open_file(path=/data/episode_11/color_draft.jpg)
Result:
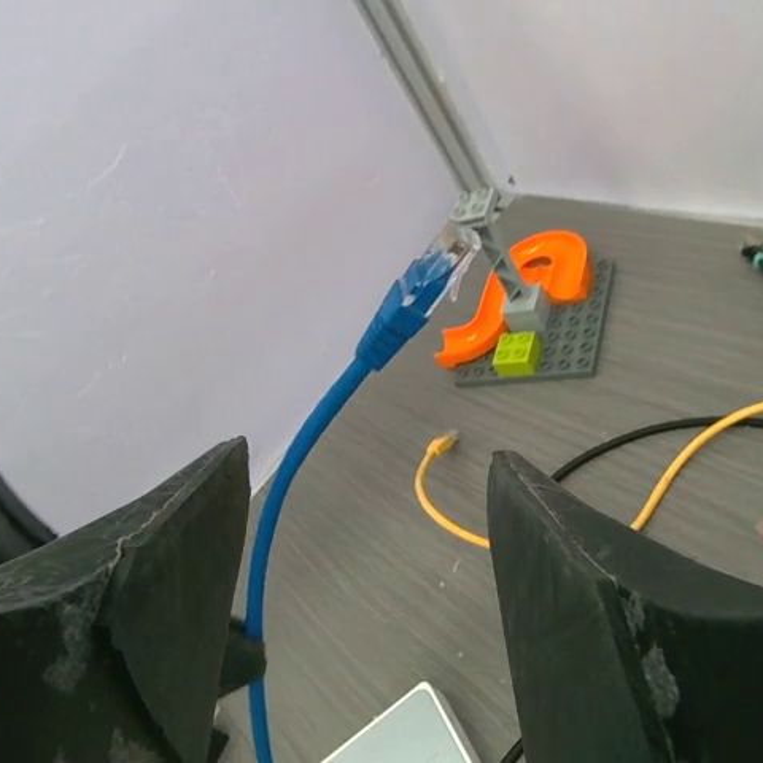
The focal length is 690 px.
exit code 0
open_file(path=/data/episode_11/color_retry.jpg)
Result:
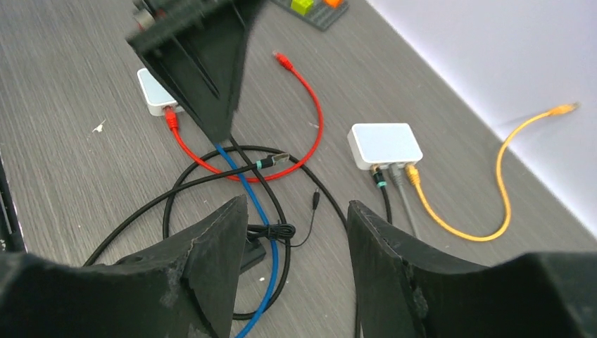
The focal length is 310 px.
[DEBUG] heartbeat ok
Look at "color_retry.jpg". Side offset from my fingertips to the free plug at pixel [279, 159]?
Should be 0.024 m left.

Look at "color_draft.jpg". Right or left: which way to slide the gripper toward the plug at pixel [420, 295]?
That's right.

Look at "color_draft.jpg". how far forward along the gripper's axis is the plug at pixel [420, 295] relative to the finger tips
About 0.048 m along the axis.

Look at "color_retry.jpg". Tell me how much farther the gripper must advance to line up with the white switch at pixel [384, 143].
The white switch at pixel [384, 143] is 0.239 m ahead.

